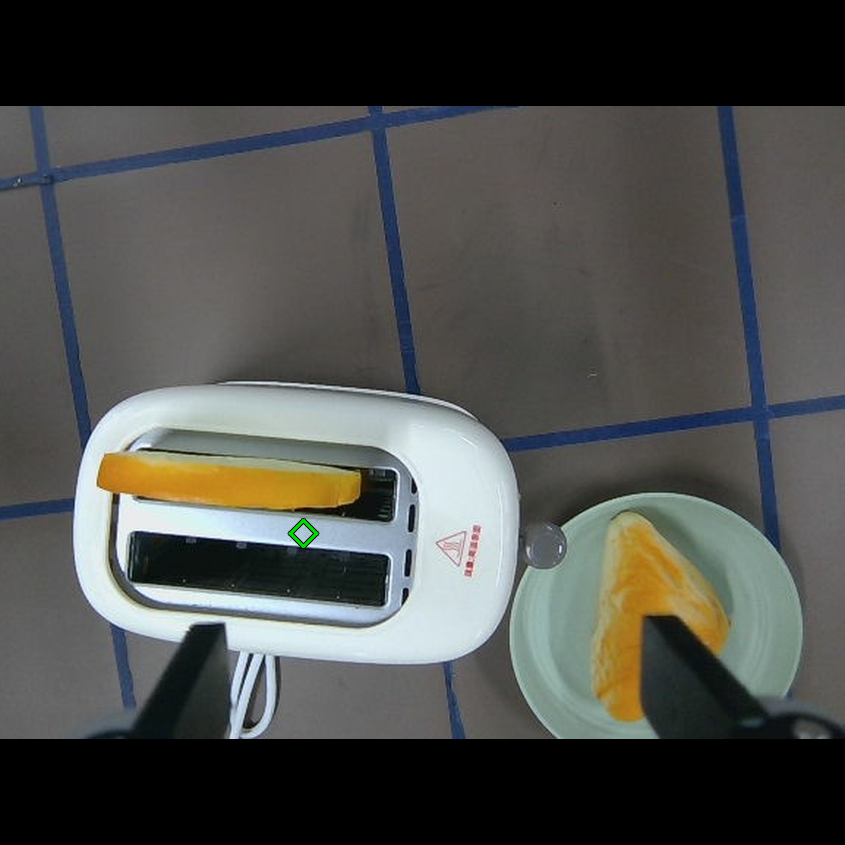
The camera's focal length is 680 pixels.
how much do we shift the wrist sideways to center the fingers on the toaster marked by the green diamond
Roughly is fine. Left: 5 cm
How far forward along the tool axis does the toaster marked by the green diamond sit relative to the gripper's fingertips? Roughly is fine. Roughly 17 cm
